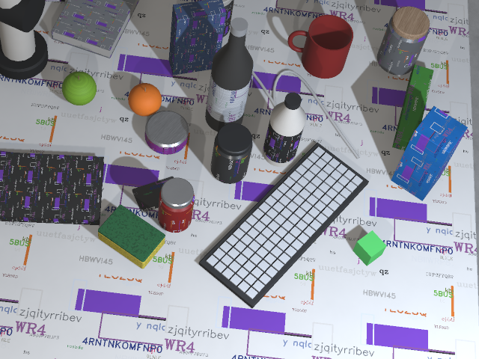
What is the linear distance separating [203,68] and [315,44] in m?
0.235

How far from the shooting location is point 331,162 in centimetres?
200.1

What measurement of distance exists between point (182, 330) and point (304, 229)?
30.5 centimetres

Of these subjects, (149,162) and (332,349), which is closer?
(332,349)

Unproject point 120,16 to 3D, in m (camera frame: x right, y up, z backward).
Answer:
(-0.246, 0.337, -2.109)

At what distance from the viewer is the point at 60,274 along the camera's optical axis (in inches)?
72.61

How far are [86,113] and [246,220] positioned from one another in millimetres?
392

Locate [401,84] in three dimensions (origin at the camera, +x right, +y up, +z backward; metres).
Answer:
(0.340, 0.198, -2.133)

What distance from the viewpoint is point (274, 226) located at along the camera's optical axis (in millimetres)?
1918

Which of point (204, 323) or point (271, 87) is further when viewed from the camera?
point (271, 87)

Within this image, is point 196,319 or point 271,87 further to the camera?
point 271,87

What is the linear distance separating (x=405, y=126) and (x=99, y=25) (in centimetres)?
65.8

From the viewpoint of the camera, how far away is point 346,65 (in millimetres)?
2143

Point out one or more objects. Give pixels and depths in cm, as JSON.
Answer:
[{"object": "box", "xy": [428, 152], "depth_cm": 187.5}, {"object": "block", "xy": [369, 247], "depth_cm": 189.1}]

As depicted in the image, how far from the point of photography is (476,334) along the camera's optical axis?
1.871 meters

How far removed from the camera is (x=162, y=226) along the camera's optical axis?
1901mm

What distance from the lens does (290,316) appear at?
1.850m

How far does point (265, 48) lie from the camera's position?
214.3 cm
